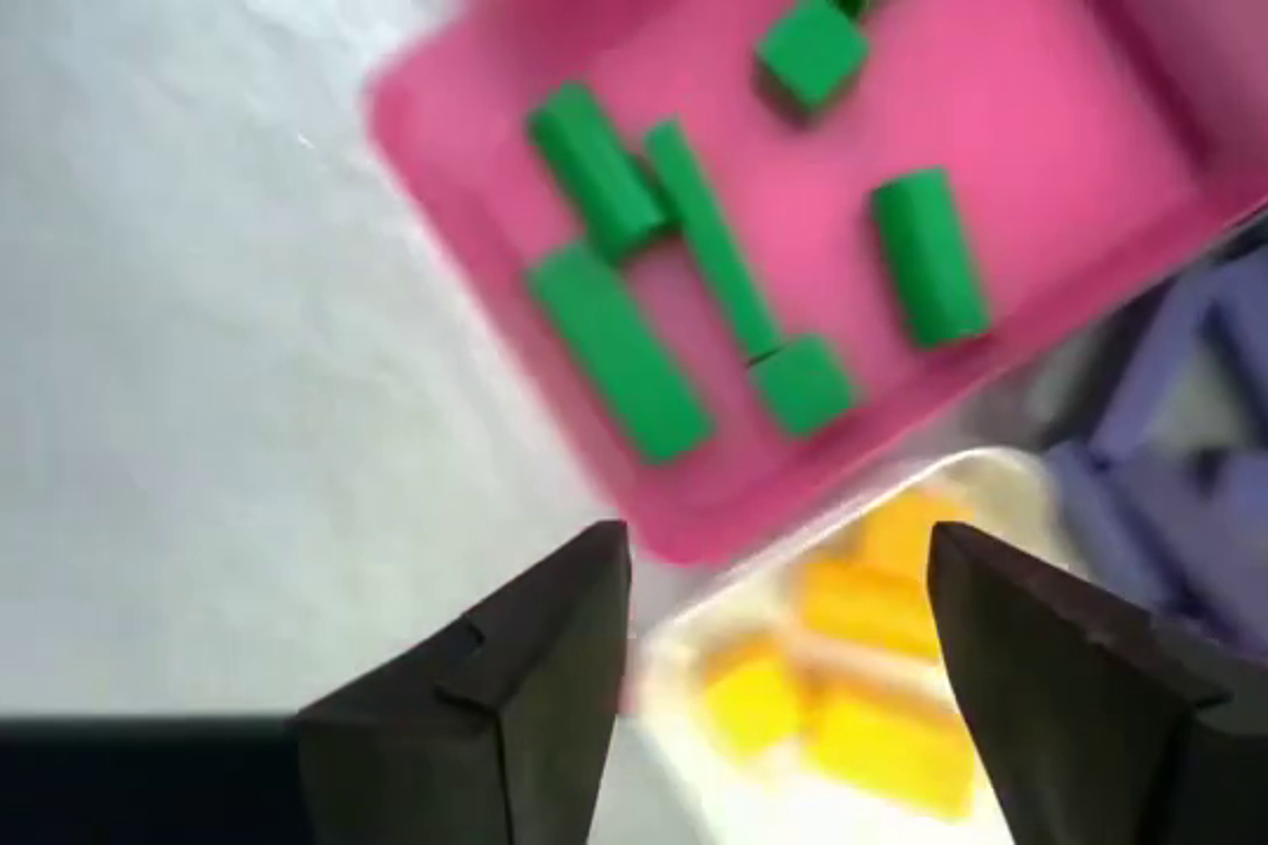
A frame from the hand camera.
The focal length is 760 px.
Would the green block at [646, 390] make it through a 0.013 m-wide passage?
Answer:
No
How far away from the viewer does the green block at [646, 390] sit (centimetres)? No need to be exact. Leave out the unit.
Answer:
28
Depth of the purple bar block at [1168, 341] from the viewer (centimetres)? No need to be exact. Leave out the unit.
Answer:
27
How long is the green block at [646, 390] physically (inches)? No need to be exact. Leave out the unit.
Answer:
3
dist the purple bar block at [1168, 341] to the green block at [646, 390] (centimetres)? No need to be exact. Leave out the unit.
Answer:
19
